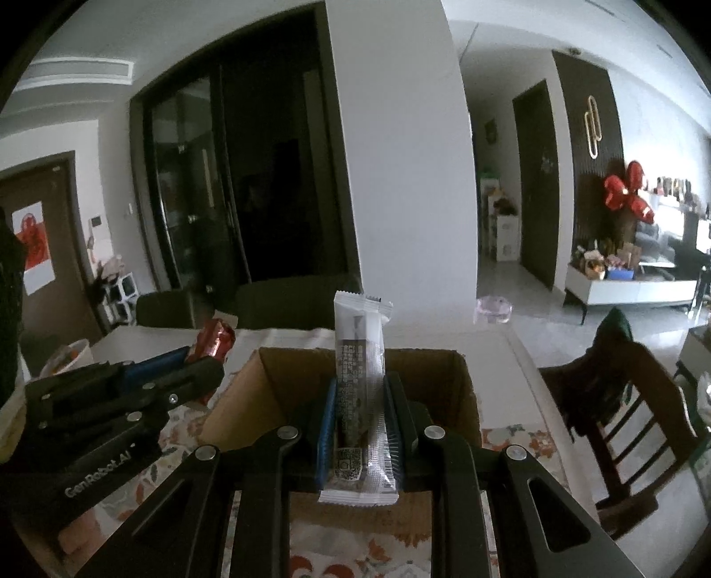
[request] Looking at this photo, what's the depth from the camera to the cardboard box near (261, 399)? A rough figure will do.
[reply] Estimated at 30 cm.
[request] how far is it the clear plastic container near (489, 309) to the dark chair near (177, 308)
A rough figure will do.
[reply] 164 cm or so.
